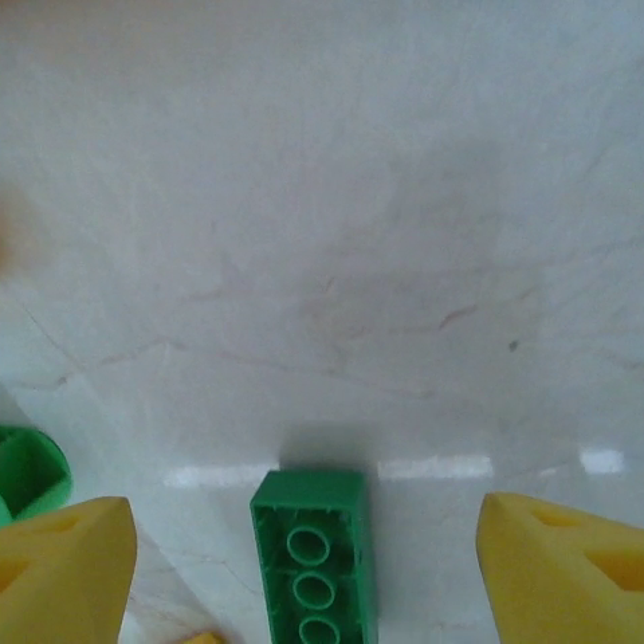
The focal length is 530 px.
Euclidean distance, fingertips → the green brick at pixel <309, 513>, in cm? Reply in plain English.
From the end effector fingertips to the green brick at pixel <309, 513> it is 7.0 cm.

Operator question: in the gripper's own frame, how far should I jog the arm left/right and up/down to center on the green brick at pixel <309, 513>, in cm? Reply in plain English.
In gripper coordinates, pointing the fingers straight at the green brick at pixel <309, 513> calls for a shift of 0.2 cm right and 4.9 cm down.

